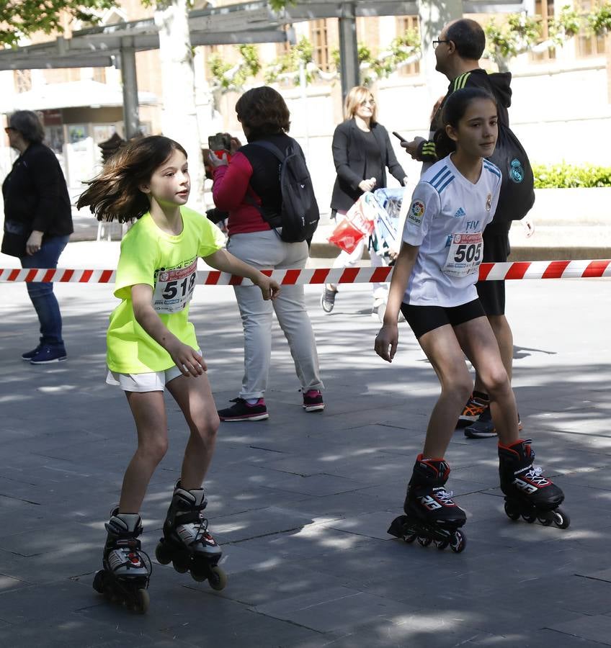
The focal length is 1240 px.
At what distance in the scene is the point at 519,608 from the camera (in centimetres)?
397

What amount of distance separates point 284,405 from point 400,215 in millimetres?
2704

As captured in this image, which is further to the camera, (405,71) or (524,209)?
(405,71)

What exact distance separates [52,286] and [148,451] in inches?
227

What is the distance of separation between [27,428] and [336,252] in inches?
395

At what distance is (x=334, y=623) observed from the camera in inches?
154

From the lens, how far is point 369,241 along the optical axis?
10.9 meters

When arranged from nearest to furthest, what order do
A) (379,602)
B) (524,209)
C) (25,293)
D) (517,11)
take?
1. (379,602)
2. (524,209)
3. (25,293)
4. (517,11)

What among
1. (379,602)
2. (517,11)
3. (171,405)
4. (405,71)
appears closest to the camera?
(379,602)

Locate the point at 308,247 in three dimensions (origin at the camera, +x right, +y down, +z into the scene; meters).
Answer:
(0.02, -0.46, 7.50)

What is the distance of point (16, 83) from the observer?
71.0m

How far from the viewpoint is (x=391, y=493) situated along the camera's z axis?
5.53 m

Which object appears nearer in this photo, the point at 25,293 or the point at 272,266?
the point at 272,266

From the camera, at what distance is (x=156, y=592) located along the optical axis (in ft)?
14.2

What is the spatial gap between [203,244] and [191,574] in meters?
1.20

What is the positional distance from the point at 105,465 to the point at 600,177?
1348 centimetres

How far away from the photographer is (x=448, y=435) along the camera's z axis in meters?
4.81

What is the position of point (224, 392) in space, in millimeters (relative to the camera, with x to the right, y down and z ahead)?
(-540, 454, 8258)

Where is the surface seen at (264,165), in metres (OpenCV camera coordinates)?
(-0.24, -0.91, 7.09)

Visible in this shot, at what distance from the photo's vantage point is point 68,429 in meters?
7.27

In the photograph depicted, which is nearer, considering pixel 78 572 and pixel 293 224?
pixel 78 572

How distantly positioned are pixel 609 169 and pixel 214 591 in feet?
50.2

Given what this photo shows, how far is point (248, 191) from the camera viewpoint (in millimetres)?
7152
